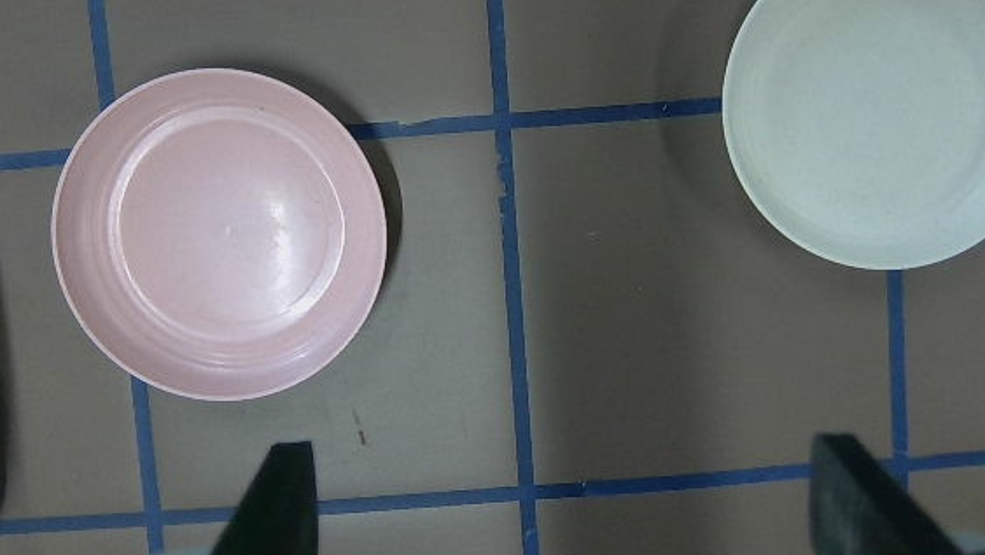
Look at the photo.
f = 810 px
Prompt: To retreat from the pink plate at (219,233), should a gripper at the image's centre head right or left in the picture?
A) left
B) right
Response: B

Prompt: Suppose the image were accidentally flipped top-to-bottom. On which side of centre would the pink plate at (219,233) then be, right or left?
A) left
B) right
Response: A

